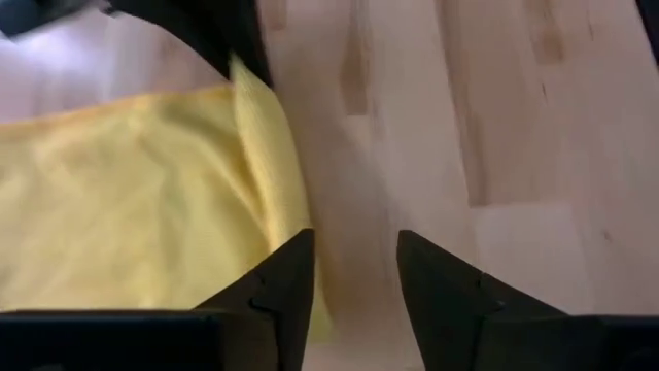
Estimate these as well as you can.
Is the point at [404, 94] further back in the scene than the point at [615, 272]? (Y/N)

Y

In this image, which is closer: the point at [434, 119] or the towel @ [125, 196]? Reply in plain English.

Pretty sure it's the point at [434, 119].

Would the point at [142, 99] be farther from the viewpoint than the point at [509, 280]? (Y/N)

Y

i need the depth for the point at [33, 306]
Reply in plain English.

Its depth is about 197 mm.

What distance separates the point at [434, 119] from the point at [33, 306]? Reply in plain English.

Looks like 256 mm.

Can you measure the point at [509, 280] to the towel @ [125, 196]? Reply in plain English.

Roughly 218 mm in a straight line.

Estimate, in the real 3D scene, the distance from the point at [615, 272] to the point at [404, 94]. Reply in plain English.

Just about 128 mm.

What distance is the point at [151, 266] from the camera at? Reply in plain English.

Maybe 189 mm.

